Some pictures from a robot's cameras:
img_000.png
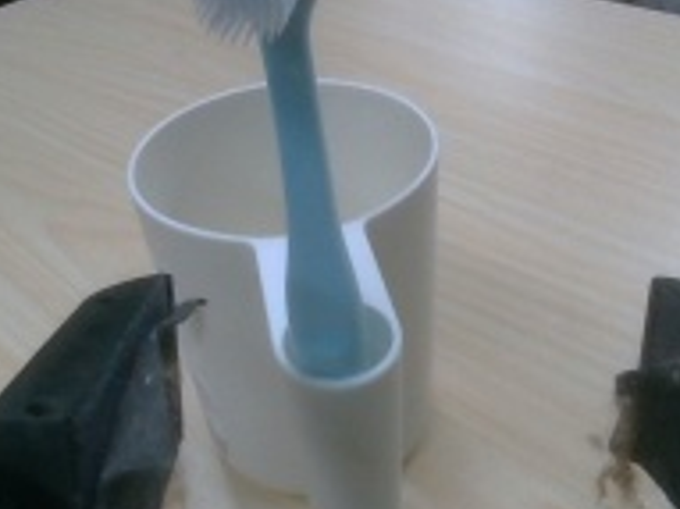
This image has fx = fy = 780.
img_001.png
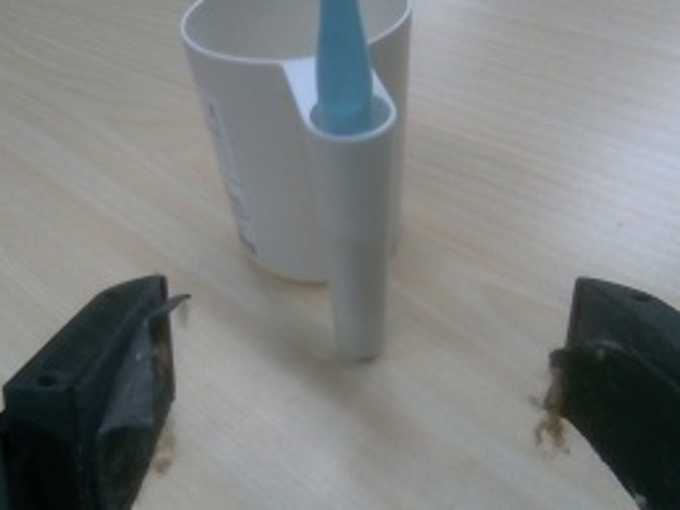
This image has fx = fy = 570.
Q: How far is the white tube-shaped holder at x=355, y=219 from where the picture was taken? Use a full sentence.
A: In this image, the depth of the white tube-shaped holder at x=355, y=219 is roughly 14.8cm.
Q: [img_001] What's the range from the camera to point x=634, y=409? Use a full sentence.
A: The depth of point x=634, y=409 is 7.9cm.
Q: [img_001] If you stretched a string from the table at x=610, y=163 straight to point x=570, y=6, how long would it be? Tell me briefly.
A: Straight-line distance, the table at x=610, y=163 to point x=570, y=6: 17.1cm.
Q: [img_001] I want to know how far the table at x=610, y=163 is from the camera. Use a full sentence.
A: The photo places the table at x=610, y=163 at a depth of 27.4cm.
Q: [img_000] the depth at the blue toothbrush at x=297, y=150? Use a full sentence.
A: Relative to the camera, the blue toothbrush at x=297, y=150 sits at a depth of 10.4cm.
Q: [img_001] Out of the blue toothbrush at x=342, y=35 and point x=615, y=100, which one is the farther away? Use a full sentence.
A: From the camera's viewpoint, the farther of the blue toothbrush at x=342, y=35 and point x=615, y=100 is point x=615, y=100.
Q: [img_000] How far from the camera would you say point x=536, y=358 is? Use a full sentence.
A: Along the camera's viewing axis, point x=536, y=358 is 25.7cm out.
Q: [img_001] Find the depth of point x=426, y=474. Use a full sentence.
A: Looking through the camera, point x=426, y=474 is about 17.5cm away.
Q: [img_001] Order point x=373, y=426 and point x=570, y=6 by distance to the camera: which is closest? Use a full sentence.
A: Between point x=373, y=426 and point x=570, y=6, the one closer to the camera is point x=373, y=426.
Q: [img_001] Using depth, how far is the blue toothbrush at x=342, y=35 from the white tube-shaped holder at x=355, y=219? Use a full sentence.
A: distance from the blue toothbrush at x=342, y=35 to the white tube-shaped holder at x=355, y=219 is roughly 4.7cm
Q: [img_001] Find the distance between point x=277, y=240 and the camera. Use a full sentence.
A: In camera coordinates, point x=277, y=240 has a depth of 21.2cm.
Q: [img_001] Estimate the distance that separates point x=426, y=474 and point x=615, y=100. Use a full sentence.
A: From point x=426, y=474 to point x=615, y=100 it is 23.4cm.
